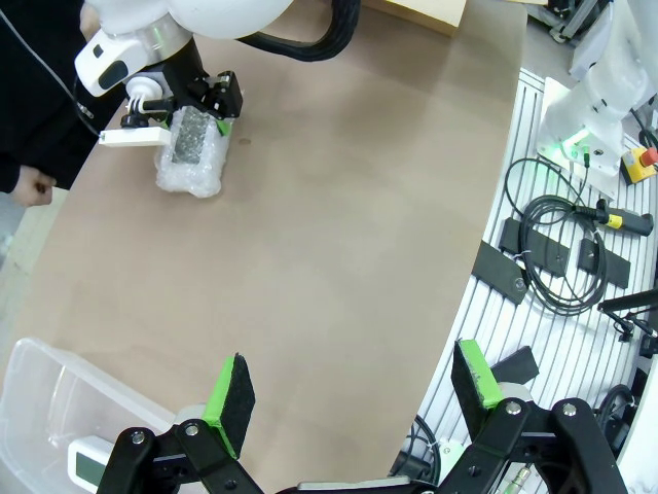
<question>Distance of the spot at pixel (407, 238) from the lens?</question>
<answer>48.0 cm</answer>
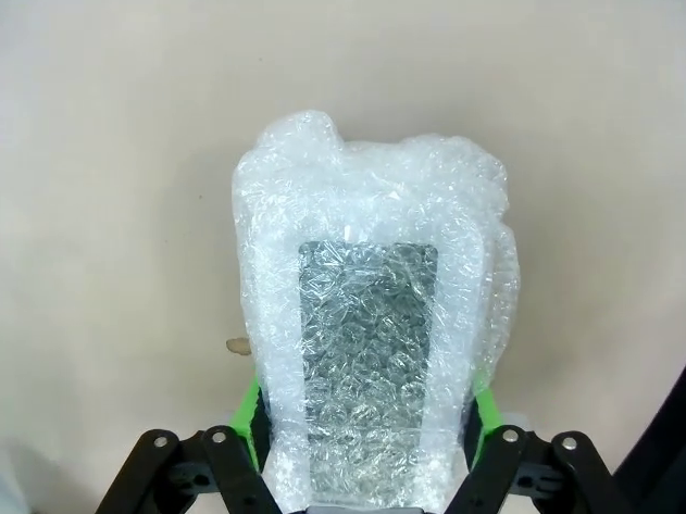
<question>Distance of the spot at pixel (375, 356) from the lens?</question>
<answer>11.0 cm</answer>
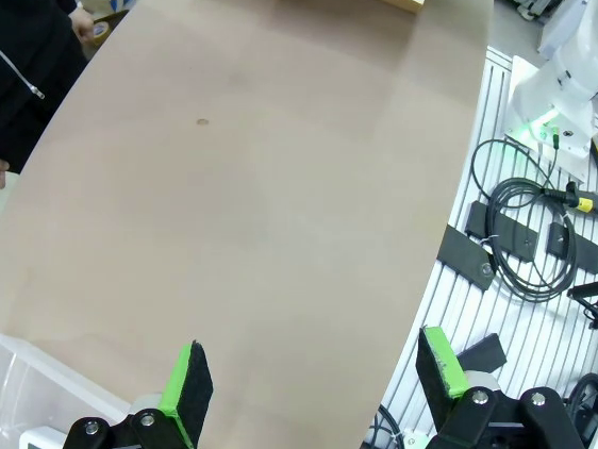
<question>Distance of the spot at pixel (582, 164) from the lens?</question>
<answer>67.9 cm</answer>
